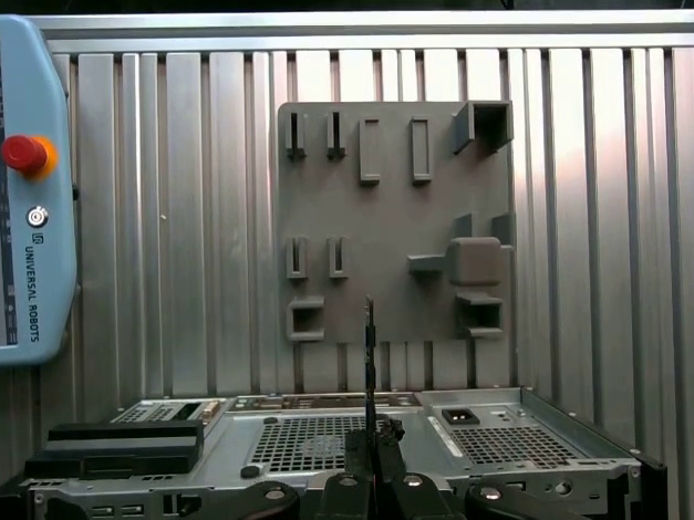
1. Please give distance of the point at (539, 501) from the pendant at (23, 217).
413 millimetres
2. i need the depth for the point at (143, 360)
390 millimetres
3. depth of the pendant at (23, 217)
356 millimetres
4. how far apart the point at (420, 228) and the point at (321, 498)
312 millimetres
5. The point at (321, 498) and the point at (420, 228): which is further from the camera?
the point at (420, 228)
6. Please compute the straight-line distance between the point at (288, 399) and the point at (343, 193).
186 millimetres
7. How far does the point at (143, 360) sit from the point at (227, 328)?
81 millimetres
